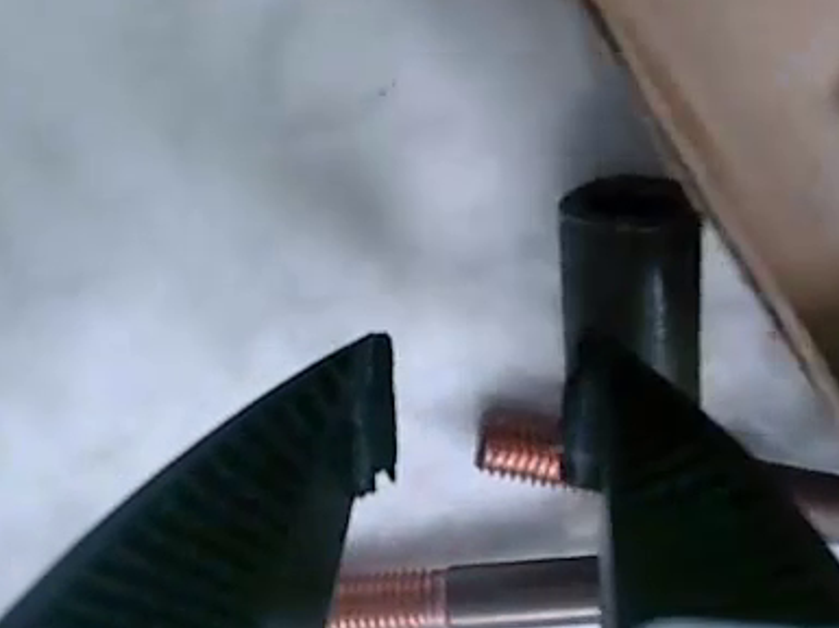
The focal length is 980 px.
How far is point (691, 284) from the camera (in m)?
0.124
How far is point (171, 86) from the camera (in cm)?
12.7
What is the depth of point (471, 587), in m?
0.150
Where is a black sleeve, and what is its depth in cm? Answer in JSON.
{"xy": [630, 273], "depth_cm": 12.1}
